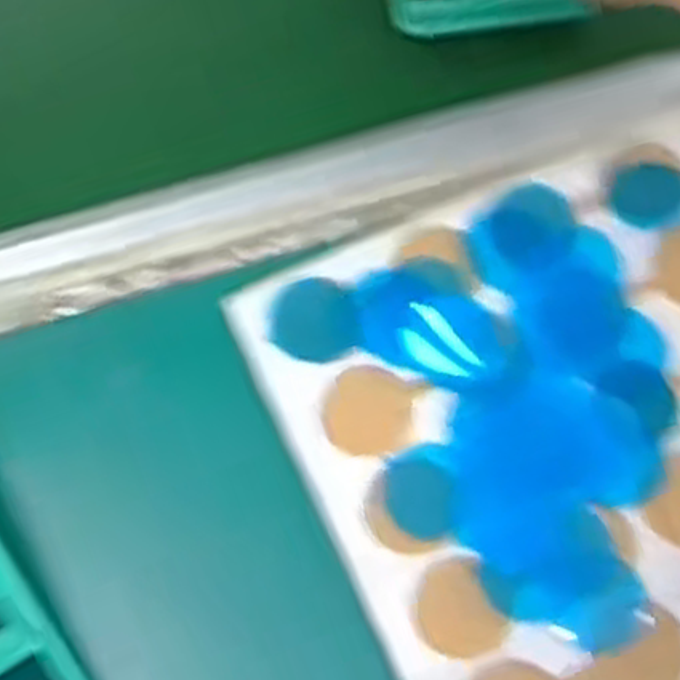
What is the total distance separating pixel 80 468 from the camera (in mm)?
453

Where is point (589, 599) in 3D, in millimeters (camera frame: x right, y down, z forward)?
(86, 90, 407)

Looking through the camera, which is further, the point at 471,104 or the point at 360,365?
the point at 471,104

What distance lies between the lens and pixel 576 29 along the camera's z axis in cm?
50.2

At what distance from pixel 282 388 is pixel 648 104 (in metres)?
0.19

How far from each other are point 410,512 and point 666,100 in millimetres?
201

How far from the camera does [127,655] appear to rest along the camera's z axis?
1.445 ft

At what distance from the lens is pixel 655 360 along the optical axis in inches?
17.17

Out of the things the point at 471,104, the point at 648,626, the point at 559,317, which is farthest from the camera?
the point at 471,104

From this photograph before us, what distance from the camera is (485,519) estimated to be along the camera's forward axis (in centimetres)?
41.7

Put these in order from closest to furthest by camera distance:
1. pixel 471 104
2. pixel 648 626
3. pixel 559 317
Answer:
pixel 648 626
pixel 559 317
pixel 471 104

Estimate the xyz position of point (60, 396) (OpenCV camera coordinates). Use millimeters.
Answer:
(-105, 21, 457)

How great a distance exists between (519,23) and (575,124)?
0.05 metres

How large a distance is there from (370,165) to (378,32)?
0.183ft

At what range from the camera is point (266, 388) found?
44.0cm

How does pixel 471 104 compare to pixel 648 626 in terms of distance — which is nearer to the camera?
pixel 648 626

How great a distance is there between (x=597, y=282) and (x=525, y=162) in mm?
68

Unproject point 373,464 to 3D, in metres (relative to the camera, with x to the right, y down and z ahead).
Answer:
(0.012, 0.045, 0.426)

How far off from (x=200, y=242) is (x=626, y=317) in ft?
0.56

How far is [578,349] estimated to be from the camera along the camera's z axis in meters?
0.44

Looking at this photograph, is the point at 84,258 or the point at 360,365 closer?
the point at 360,365

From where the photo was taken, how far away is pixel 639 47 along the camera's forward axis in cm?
49.2

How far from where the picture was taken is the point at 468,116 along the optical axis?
51.6 centimetres
